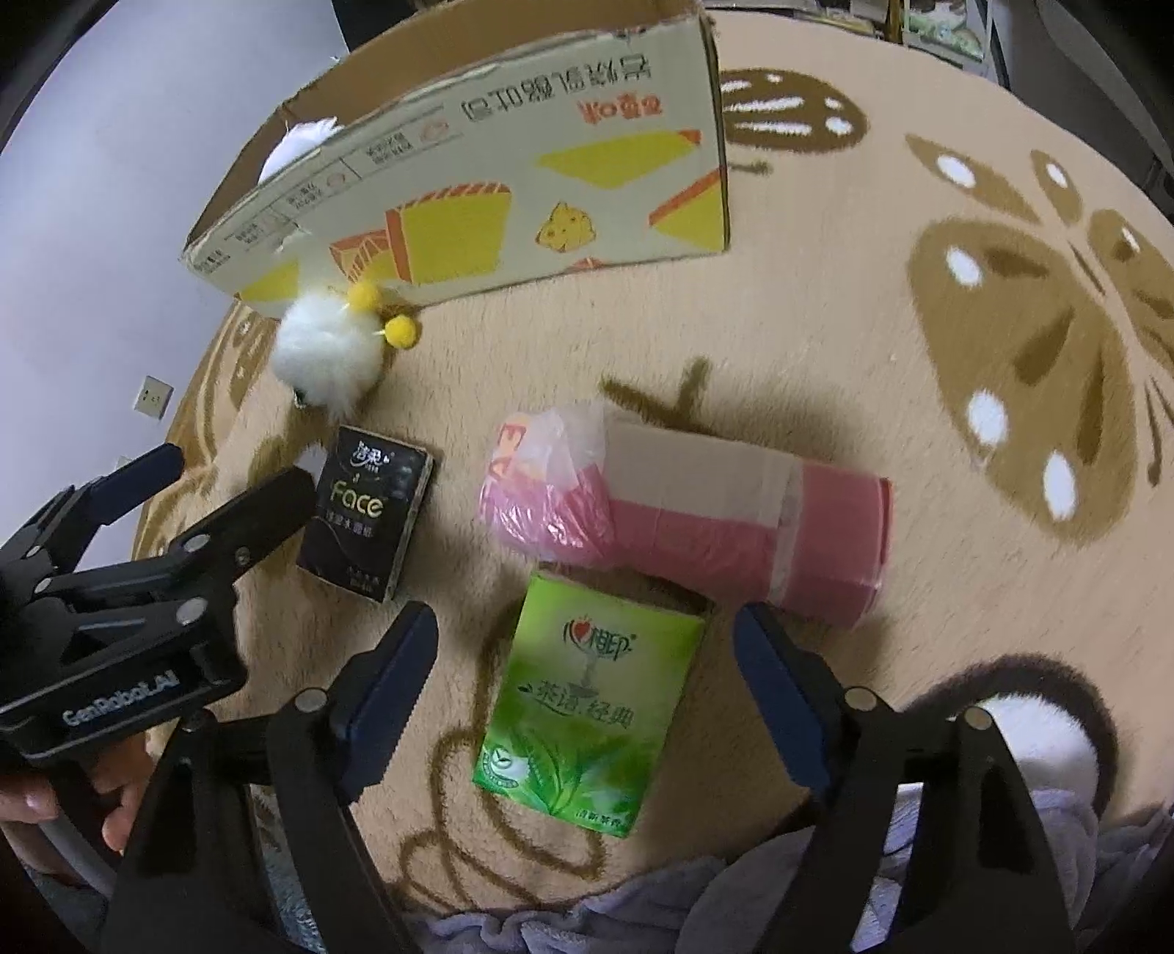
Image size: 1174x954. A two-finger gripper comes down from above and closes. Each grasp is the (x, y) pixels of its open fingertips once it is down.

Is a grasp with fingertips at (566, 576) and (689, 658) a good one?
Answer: No

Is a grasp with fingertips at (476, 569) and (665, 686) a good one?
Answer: No

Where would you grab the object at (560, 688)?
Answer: [[502, 662], [706, 731]]

